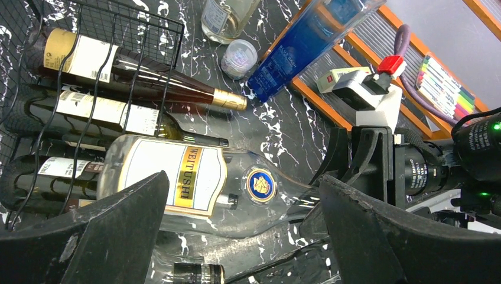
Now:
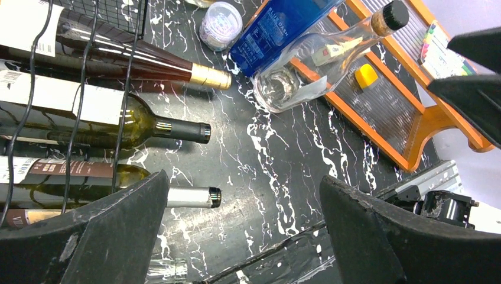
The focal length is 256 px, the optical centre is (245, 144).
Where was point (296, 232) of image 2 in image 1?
[306, 243]
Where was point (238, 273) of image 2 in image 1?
[250, 278]
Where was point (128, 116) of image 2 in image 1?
[161, 129]
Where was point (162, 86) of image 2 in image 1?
[188, 108]
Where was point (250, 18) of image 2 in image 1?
[264, 52]
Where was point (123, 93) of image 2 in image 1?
[158, 111]
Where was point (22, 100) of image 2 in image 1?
[83, 114]
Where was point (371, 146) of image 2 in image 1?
hidden
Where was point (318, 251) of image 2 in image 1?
[328, 264]
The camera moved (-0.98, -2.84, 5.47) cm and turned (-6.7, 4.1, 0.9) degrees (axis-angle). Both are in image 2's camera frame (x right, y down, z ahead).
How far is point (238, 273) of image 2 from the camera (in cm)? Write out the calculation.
In image 1: (250, 278)
Lens distortion: small
With the camera's turn undone = (250, 278) rotated by (6.7, -4.1, -0.9) degrees = (234, 242)
Shift in y = 242 - 273 = -31 px
Pixels from centre = 242 - 144 = 98 px
Depth = (focal length · move down - pixels from centre · move ahead) / shift = (256 · (-2.84) - 98 · 5.47) / (-31) = (-727.04 - 536.06) / (-31) = -1263.1 / (-31) = 40.7 cm
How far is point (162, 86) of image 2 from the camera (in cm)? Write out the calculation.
In image 1: (188, 108)
Lens distortion: small
With the camera's turn undone = (188, 108) rotated by (6.7, -4.1, -0.9) degrees = (166, 77)
Shift in y = 77 - 86 = -9 px, too small to triangulate
Depth by eye ≈ 39.8 cm
